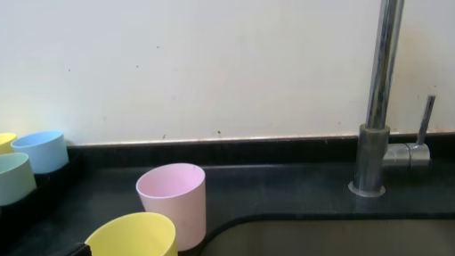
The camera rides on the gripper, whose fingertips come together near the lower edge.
> if the hand moves 2 inches straight ahead, does it still fall short of the yellow cup at pixel 133,245
Answer yes or no.
Yes
> if the hand moves 16 inches straight ahead, does it still fall short of the pink cup at pixel 170,186
Answer yes or no.
No
> How far apart sideways are the gripper tips and the yellow cup at pixel 133,245, and in what direction in inches?
Left 3.8 inches
> In this wrist-cam shot, is the pink cup at pixel 170,186 on the left or the right side of the fingers?
Left
